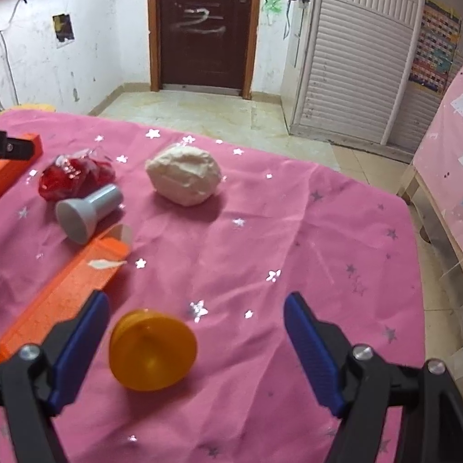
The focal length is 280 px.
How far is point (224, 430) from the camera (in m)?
0.11
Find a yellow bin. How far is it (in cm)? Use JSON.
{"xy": [151, 346], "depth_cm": 11.3}
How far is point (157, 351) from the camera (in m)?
0.11
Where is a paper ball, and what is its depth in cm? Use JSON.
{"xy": [182, 172], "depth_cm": 20.3}
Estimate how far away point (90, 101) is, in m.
1.90
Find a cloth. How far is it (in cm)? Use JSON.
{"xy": [227, 451], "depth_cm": 9.9}
